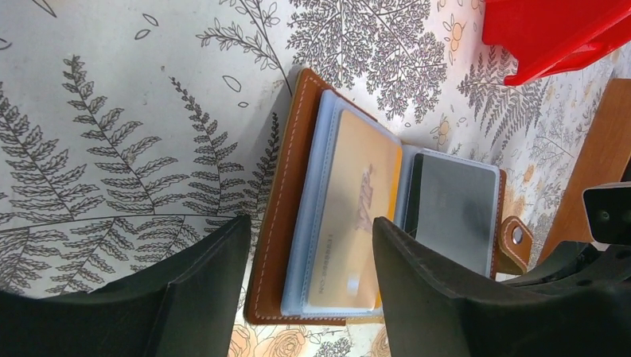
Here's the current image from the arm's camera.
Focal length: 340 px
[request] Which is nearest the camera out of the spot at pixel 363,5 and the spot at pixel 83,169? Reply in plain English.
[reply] Between the spot at pixel 363,5 and the spot at pixel 83,169, the one more in the foreground is the spot at pixel 83,169.
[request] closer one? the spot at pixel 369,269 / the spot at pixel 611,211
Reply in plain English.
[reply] Of the spot at pixel 611,211 and the spot at pixel 369,269, the one nearer the lens is the spot at pixel 369,269.
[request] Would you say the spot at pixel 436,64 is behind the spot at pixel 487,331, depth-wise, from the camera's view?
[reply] Yes.
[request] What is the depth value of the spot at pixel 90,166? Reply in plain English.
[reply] The camera sees the spot at pixel 90,166 at a depth of 109 mm.
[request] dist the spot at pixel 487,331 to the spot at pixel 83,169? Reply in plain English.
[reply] Measured point to point, the spot at pixel 487,331 and the spot at pixel 83,169 are 118 mm apart.
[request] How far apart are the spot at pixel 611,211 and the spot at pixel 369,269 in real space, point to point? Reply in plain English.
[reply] The distance from the spot at pixel 611,211 to the spot at pixel 369,269 is 196 mm.
